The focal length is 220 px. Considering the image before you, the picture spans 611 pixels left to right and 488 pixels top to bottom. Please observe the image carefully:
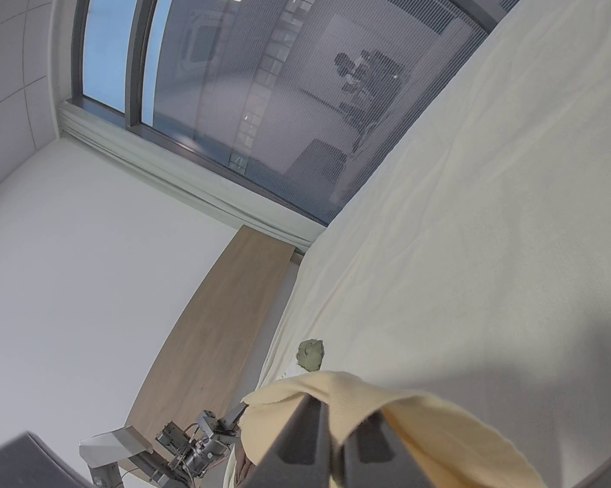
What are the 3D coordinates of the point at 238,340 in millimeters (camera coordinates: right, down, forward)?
(-345, 470, 1045)

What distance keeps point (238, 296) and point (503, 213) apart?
1.19m

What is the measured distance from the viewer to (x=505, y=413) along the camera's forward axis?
0.329 ft

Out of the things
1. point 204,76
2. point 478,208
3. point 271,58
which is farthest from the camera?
point 204,76

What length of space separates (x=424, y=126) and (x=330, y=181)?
2.428ft

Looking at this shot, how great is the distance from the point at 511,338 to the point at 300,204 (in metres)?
1.41

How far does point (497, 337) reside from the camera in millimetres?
146

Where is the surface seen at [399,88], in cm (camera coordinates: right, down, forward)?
(40.0, -71.5, 84.0)

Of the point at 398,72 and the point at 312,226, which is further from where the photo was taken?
the point at 312,226

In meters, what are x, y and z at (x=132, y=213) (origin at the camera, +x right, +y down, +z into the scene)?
(-1.144, -0.211, 1.293)

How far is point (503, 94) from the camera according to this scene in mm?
270

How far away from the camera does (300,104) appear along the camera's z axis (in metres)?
1.03

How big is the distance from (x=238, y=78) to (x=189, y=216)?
0.91m

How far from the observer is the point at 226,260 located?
128.4cm

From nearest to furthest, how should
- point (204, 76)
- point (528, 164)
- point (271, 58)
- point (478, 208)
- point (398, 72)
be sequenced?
point (528, 164), point (478, 208), point (398, 72), point (271, 58), point (204, 76)

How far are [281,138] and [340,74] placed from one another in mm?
467

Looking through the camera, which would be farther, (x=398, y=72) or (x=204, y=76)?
(x=204, y=76)

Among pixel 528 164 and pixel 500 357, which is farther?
pixel 528 164

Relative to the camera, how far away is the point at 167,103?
1.21 meters

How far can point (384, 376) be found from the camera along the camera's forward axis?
0.26 meters

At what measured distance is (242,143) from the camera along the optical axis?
1.29 m

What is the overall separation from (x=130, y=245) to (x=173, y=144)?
686 millimetres

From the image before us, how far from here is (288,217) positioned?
51.82 inches
